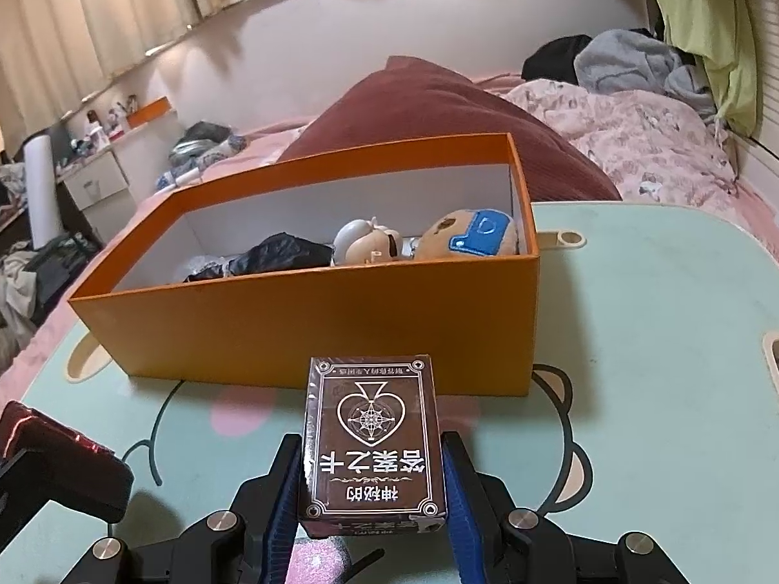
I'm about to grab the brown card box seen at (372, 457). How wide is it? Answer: About 39 millimetres, judging by the image.
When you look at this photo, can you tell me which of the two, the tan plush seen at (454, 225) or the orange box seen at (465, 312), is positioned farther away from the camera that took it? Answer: The tan plush is the more distant one.
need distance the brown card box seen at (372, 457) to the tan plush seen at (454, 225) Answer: Just about 131 millimetres.
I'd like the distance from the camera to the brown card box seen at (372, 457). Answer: Roughly 107 millimetres from the viewpoint.
